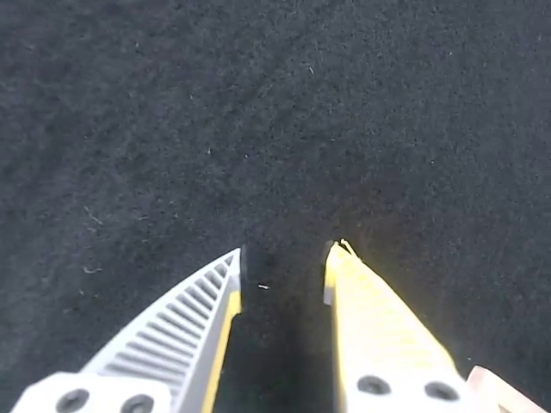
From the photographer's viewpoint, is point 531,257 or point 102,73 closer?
point 102,73

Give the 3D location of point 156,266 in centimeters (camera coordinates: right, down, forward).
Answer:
(-4.0, 2.3, 14.2)

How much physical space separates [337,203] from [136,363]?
0.349 feet

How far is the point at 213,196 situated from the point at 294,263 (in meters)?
0.04

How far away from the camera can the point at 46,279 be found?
131mm

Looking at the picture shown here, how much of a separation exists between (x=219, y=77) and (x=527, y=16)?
0.580ft

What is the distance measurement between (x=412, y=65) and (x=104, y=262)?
0.16m

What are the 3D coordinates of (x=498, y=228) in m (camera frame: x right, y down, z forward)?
(0.111, 0.013, 0.189)

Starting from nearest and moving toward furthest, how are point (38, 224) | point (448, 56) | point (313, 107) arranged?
1. point (38, 224)
2. point (313, 107)
3. point (448, 56)

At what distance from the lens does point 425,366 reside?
0.08m

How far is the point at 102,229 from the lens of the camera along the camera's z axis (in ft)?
0.45

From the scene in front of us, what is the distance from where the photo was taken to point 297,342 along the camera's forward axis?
0.15m

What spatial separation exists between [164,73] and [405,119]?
109 millimetres

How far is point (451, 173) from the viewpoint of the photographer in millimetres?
185

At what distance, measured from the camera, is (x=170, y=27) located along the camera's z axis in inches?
6.06

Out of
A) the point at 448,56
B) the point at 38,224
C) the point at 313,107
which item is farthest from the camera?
the point at 448,56

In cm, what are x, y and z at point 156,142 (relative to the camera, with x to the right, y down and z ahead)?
(-4.1, -2.2, 14.8)

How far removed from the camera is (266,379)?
149mm

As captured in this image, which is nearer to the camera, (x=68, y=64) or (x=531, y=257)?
(x=68, y=64)

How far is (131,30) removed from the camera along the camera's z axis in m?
0.15

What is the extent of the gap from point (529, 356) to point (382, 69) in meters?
0.15

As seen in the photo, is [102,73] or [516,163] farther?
[516,163]

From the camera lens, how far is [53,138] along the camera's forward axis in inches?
5.40
